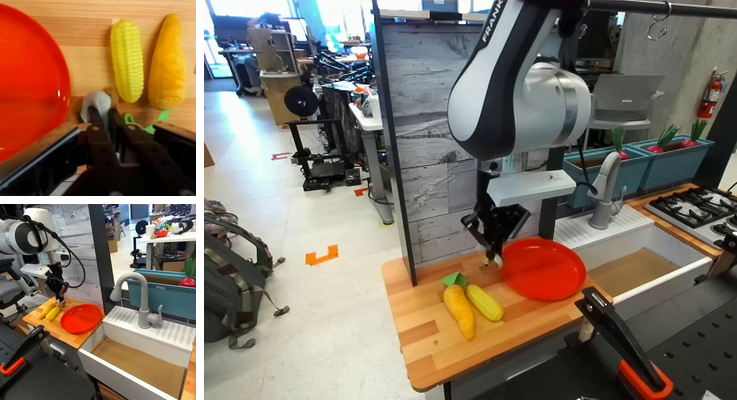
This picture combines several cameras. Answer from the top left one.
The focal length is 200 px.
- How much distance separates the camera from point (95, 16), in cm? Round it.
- ~23 centimetres
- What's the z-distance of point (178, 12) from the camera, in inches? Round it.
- ~10 inches
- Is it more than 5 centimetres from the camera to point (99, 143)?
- yes
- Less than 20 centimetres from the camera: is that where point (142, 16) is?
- no
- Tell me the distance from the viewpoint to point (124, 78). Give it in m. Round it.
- ~0.22 metres
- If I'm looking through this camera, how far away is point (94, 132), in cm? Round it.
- ~12 centimetres
